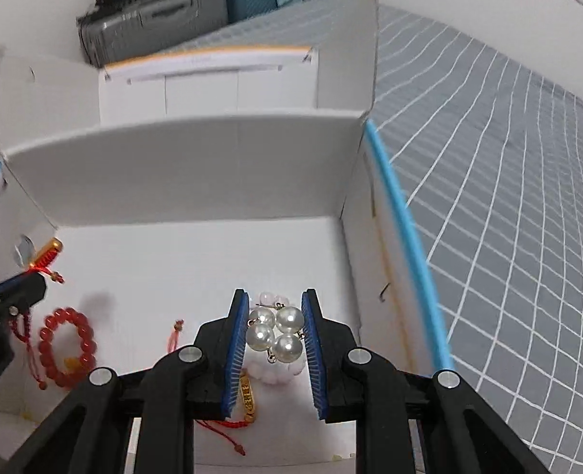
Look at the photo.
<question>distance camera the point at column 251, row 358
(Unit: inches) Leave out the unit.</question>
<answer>8.4</answer>
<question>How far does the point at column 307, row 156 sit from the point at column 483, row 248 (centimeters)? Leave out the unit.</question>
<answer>23.0</answer>
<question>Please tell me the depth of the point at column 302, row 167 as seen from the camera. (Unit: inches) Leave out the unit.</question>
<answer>9.2</answer>
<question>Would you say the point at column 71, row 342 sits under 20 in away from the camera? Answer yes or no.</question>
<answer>yes</answer>
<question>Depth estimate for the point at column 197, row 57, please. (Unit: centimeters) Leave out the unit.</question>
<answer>35.3</answer>
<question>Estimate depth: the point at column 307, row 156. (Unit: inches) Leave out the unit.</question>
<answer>8.8</answer>
